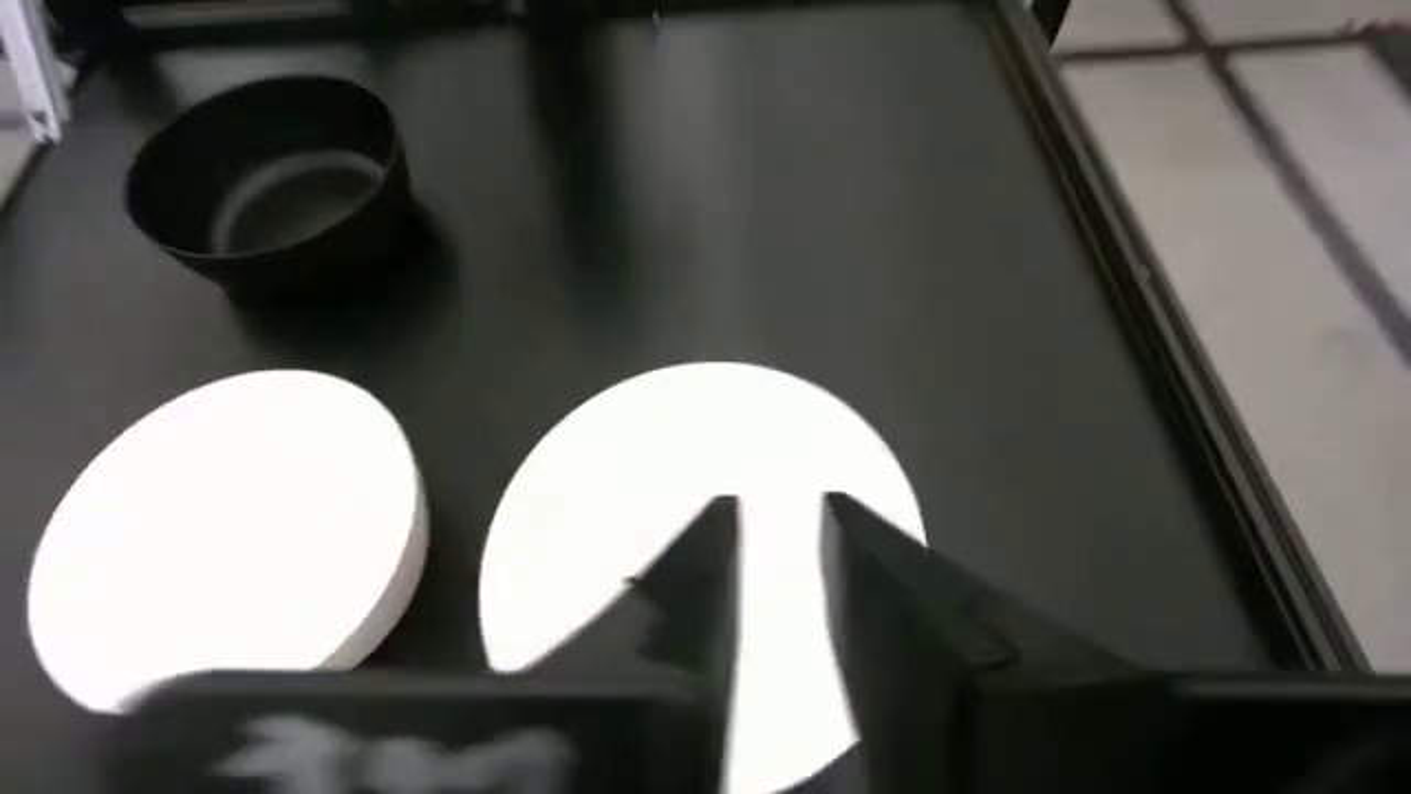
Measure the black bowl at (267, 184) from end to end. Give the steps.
Physical size ≈ 15.9 cm
Opposite edges: (134, 218), (406, 164)
Size in the image = sqrt((406 - 134)^2 + (218 - 164)^2) = 277 px
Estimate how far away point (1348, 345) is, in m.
1.458
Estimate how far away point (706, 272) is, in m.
0.447
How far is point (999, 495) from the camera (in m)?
0.371
